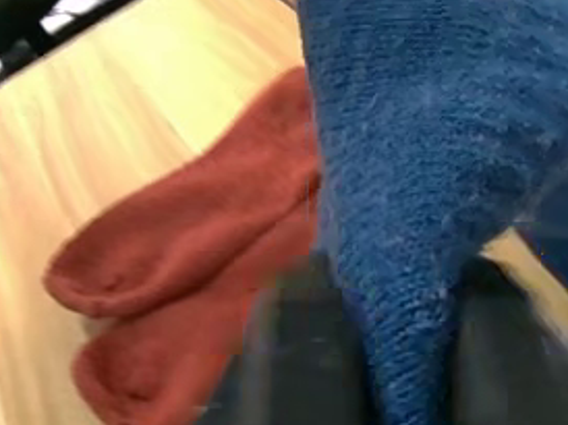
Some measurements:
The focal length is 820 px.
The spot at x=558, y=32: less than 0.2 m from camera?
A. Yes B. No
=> A
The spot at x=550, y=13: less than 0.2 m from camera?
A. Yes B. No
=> A
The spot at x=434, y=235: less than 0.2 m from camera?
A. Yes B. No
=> A
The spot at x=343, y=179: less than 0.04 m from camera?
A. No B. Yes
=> A
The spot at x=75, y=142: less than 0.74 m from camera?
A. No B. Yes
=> B
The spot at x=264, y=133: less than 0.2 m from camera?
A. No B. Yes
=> A
